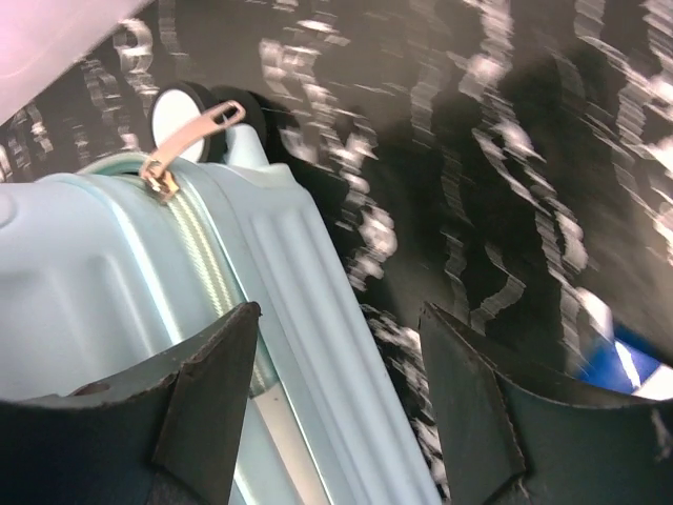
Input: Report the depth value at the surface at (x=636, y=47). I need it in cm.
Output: From the viewpoint of this photo, the surface at (x=636, y=47) is 18.5 cm away.
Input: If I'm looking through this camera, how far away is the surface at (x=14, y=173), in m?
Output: The estimated depth of the surface at (x=14, y=173) from the camera is 0.376 m.
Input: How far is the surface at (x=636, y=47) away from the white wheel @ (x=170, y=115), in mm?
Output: The direct distance between the surface at (x=636, y=47) and the white wheel @ (x=170, y=115) works out to 245 mm.
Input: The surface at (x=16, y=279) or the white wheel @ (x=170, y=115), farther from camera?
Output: When the surface at (x=16, y=279) and the white wheel @ (x=170, y=115) are compared by camera distance, the farther is the white wheel @ (x=170, y=115).
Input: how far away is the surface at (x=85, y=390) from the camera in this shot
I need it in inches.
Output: The surface at (x=85, y=390) appears at a camera distance of 2.9 in.
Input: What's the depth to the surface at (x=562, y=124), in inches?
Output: Looking through the camera, the surface at (x=562, y=124) is about 8.0 in away.
